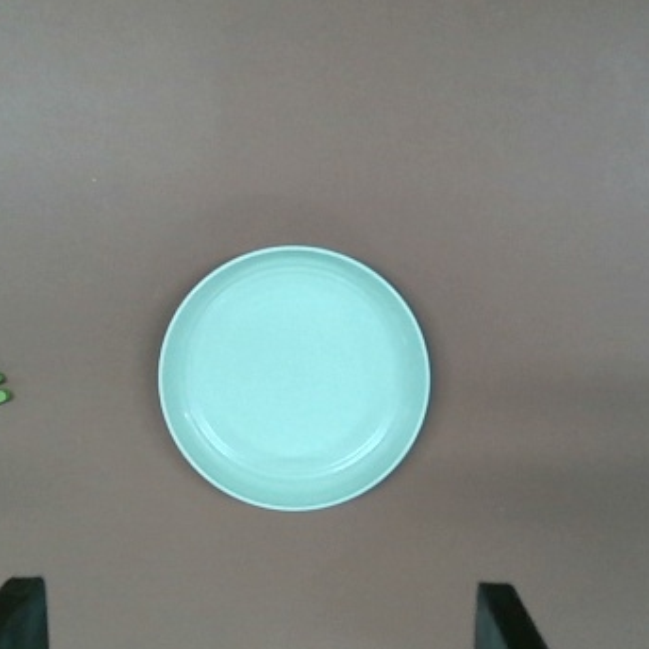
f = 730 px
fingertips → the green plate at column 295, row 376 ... 15.5 inches
